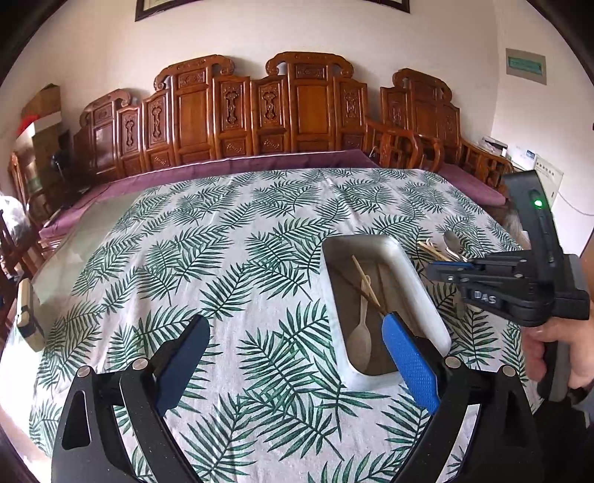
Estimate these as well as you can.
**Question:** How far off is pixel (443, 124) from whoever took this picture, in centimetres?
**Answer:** 120.6 cm.

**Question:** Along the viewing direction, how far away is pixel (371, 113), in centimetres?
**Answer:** 122.7 cm.

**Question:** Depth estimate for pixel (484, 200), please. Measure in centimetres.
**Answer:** 89.5 cm.

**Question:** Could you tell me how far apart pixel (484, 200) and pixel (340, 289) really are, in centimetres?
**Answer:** 115.1 cm.

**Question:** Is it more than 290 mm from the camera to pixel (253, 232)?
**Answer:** Yep.

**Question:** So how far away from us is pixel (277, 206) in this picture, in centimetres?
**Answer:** 51.4 cm.

